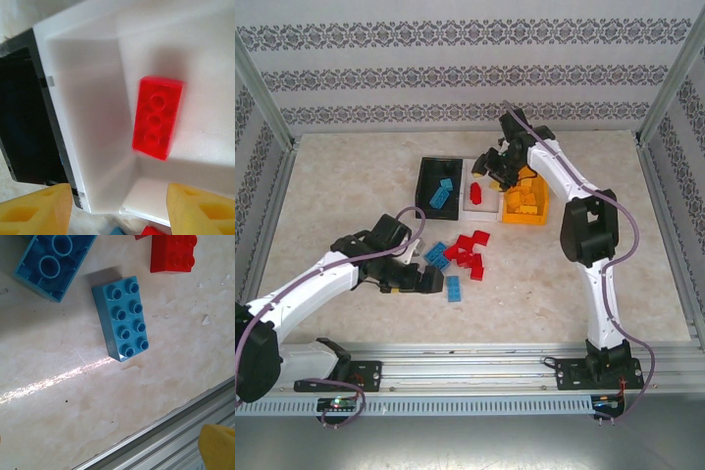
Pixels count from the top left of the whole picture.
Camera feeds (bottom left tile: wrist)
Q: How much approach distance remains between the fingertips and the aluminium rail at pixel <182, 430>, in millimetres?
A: ~138 mm.
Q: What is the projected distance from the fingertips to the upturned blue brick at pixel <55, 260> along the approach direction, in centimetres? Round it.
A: ~7 cm.
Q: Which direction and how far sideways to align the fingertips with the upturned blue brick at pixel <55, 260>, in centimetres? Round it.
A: Left by 3 cm.
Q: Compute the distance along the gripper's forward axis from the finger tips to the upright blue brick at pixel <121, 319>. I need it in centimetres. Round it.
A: ~8 cm.
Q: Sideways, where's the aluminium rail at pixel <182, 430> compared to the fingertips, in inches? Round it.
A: Right by 5 in.
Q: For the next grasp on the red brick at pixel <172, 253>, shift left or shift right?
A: Right.
